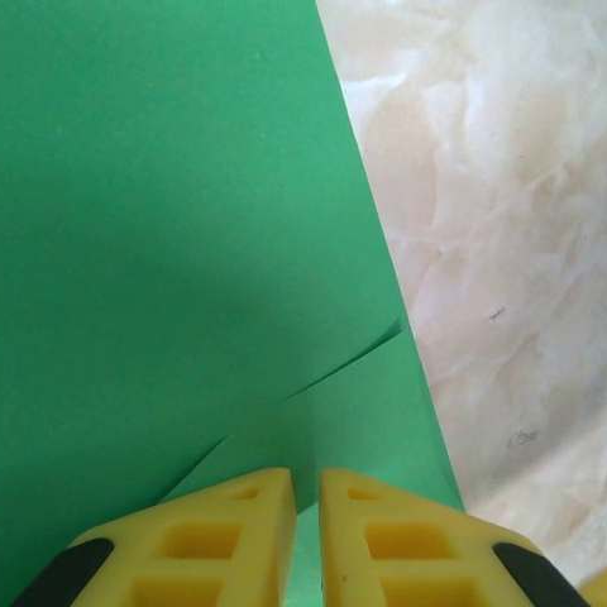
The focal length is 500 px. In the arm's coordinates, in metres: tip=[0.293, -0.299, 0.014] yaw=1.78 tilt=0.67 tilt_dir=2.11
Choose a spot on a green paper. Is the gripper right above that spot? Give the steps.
Green paper: at (364, 420)
Where the gripper would land: (298, 485)
Offset right in the picture ~ 0.016 m
Offset up in the picture ~ 0.009 m
Picture right, in the arm's axes = (cos(yaw), sin(yaw)) = (cos(1.78), sin(1.78)) = (-0.208, 0.978)
Picture up, in the arm's axes = (-sin(yaw), cos(yaw)) = (-0.978, -0.208)
Move = offset right * picture right + offset up * picture up = 0.016 * (-0.208, 0.978) + 0.009 * (-0.978, -0.208) = (-0.012, 0.014) m
Goal = tip + move = (0.293, -0.299) + (-0.012, 0.014) = (0.281, -0.285) m
Length of the move = sqrt((-0.012)**2 + 0.014**2) = 0.018 m
Lined up (within 0.02 m)? 0.018 < 0.02, so yes
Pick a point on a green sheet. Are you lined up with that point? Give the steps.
Green sheet: at (146, 256)
Where the gripper would land: (298, 485)
Offset right in the picture ~ -0.026 m
Offset up in the picture ~ 0.046 m
Picture right, in the arm's axes = (cos(yaw), sin(yaw)) = (cos(1.78), sin(1.78)) = (-0.208, 0.978)
Picture up, in the arm's axes = (-sin(yaw), cos(yaw)) = (-0.978, -0.208)
Move = offset right * picture right + offset up * picture up = -0.026 * (-0.208, 0.978) + 0.046 * (-0.978, -0.208) = (-0.040, -0.035) m
Goal = tip + move = (0.293, -0.299) + (-0.040, -0.035) = (0.253, -0.334) m
Length of the move = sqrt((-0.040)**2 + (-0.035)**2) = 0.053 m
Lined up (within 0.02 m)? 0.053 >= 0.02, so no
